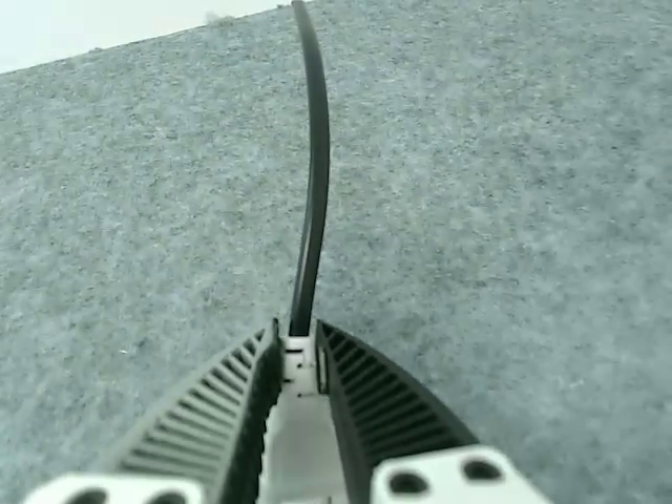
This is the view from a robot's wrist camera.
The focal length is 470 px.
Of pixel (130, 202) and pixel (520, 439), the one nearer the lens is pixel (520, 439).
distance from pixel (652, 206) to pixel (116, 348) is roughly 233 mm
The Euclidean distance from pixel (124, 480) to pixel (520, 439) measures 134 mm.
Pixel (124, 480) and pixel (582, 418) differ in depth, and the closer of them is pixel (124, 480).
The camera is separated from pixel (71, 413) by 178 mm.
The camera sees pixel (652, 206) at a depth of 206 mm.
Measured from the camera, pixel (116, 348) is 190 mm away.
